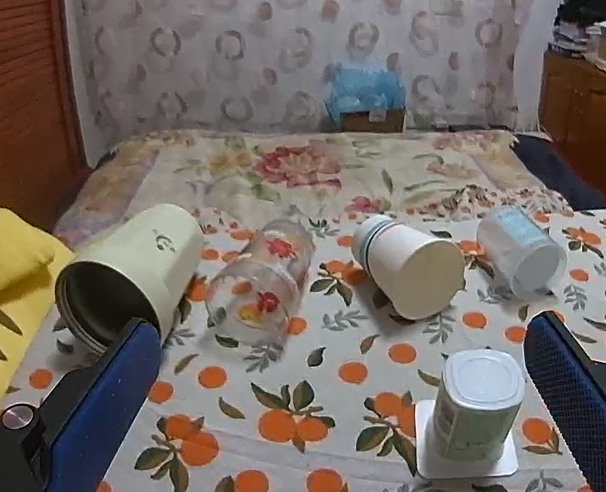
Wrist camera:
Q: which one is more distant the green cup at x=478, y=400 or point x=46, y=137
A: Point x=46, y=137, by depth.
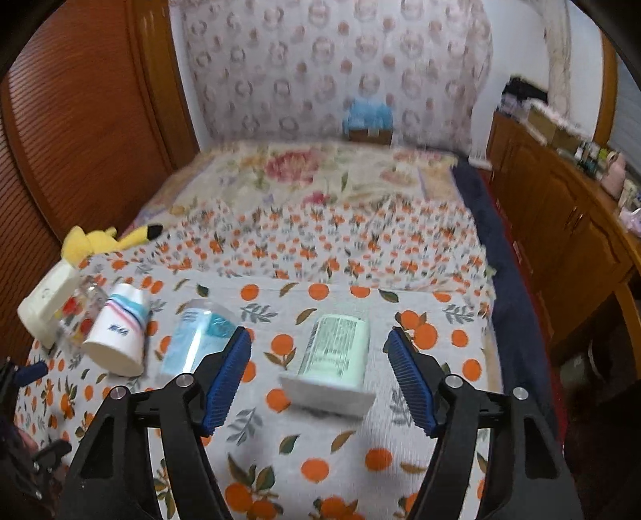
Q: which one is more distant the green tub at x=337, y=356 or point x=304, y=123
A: Point x=304, y=123, by depth.
